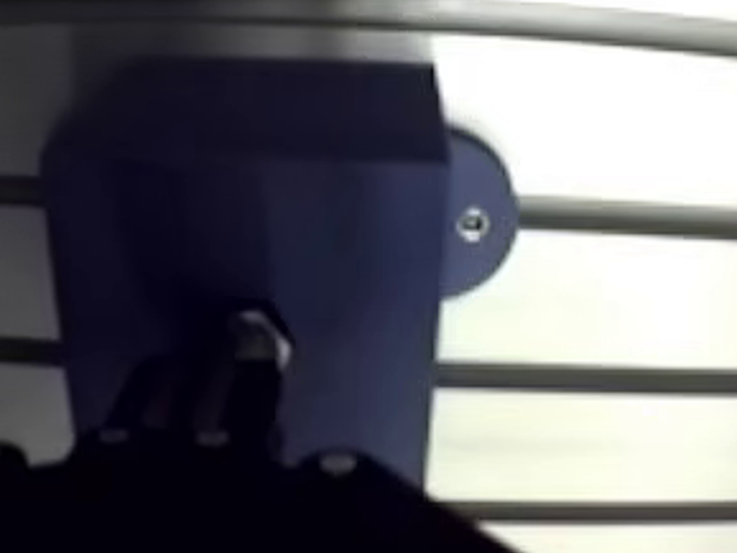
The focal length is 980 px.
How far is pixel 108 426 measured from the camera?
0.14 metres

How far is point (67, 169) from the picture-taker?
17.1 centimetres

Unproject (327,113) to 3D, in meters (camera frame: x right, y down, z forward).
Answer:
(-0.008, -0.032, 0.193)

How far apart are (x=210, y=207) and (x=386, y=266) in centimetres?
3.4

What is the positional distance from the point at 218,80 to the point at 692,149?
11.9 cm

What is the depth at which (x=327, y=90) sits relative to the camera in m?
0.21

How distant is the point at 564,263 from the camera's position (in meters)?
0.25

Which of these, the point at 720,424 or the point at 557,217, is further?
the point at 720,424

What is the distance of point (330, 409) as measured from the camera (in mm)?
192

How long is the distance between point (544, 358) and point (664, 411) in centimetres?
4.3

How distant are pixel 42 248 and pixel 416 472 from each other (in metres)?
0.12

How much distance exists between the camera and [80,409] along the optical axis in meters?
0.19

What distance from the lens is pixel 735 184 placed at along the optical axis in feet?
0.79

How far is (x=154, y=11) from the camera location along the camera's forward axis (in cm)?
23.1

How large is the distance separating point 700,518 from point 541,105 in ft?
0.49

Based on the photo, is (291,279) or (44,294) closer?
(291,279)

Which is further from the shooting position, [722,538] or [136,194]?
[722,538]

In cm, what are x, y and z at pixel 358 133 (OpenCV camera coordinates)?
(-0.2, -2.7, 18.3)

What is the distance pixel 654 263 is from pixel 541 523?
94 mm

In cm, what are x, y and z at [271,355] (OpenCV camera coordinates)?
(-1.8, 1.5, 18.0)

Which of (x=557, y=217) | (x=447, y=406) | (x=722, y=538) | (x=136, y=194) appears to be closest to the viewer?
(x=136, y=194)

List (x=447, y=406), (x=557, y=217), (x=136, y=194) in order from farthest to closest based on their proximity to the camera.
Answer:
(x=447, y=406)
(x=557, y=217)
(x=136, y=194)

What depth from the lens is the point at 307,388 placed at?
0.624ft
